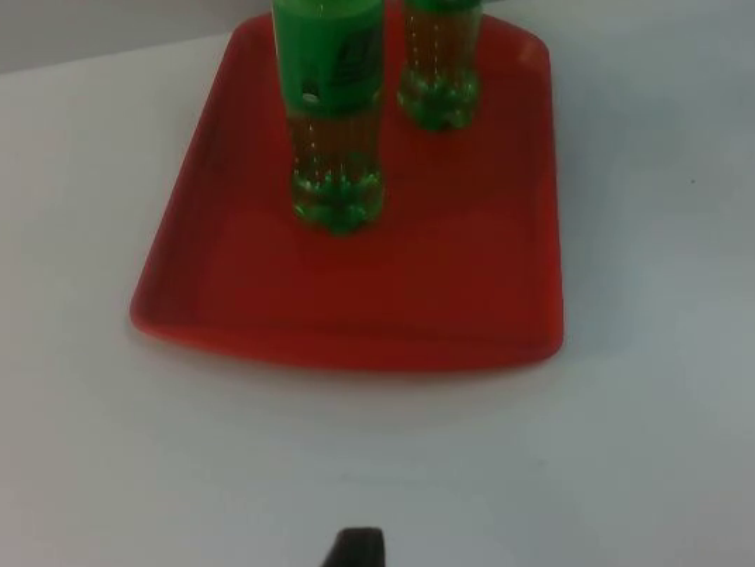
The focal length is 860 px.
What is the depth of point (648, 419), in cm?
48.3
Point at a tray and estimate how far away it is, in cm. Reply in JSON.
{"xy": [450, 287], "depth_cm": 54.0}
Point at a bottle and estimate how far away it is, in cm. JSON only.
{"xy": [330, 54], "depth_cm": 46.0}
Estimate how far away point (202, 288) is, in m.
0.531
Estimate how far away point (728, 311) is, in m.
0.538
